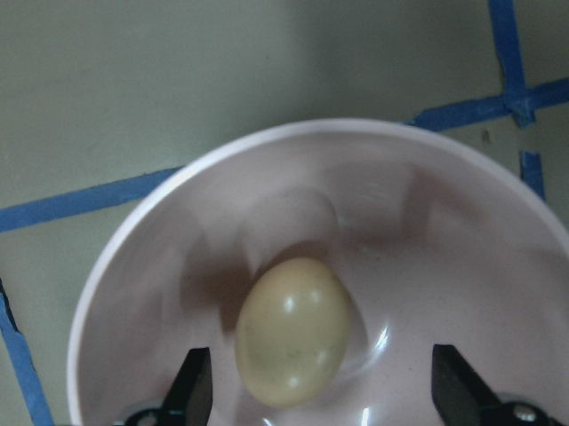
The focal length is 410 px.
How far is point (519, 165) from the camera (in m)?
0.173
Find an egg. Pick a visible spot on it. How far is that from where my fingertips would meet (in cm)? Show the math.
Where the fingertips would meet: at (318, 361), depth ≈ 16.0 cm
Egg: at (293, 323), depth ≈ 14.8 cm
Forward = object depth - fingertip depth = 14.8 - 16.0 = -1.2 cm
Right of the fingertips ≈ -1.0 cm
Down from the fingertips ≈ -1.8 cm
Distance = √(forward² + right² + down²) = √((-1.2)² + (-1.0)² + (-1.8)²) = 2.4 cm
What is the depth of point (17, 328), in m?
0.184
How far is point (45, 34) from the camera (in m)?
0.165
